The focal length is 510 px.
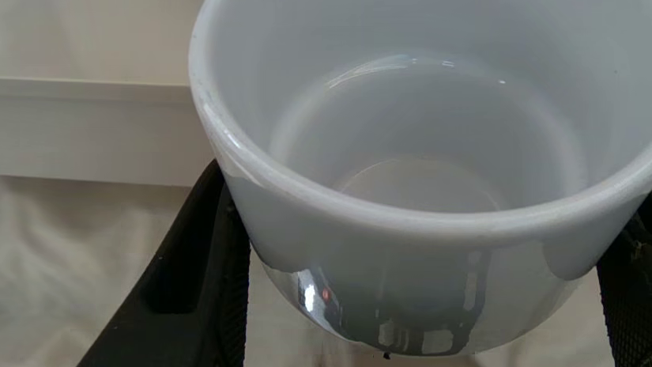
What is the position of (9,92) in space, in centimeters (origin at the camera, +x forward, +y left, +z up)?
(36.7, 21.2, 6.1)

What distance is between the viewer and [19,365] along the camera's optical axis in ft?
2.492

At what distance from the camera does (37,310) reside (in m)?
0.763

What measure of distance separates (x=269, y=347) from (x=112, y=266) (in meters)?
0.224

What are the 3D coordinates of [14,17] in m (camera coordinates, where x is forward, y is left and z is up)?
(0.428, 0.244, 0.131)

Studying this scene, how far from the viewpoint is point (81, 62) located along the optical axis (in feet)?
1.198

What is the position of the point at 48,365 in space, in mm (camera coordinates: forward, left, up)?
(744, 380, -252)

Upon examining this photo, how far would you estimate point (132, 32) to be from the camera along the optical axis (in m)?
0.394

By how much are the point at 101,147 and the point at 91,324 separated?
0.448 m

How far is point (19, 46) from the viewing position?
0.391m

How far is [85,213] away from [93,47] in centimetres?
35.0

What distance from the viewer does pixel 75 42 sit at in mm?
389

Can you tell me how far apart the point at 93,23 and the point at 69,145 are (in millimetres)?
97

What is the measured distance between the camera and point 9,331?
78.0cm

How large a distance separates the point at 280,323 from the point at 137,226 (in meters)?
0.214

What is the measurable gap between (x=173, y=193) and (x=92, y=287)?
0.580 feet

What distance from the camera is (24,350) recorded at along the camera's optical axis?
0.768 meters

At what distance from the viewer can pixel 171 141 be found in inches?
14.65
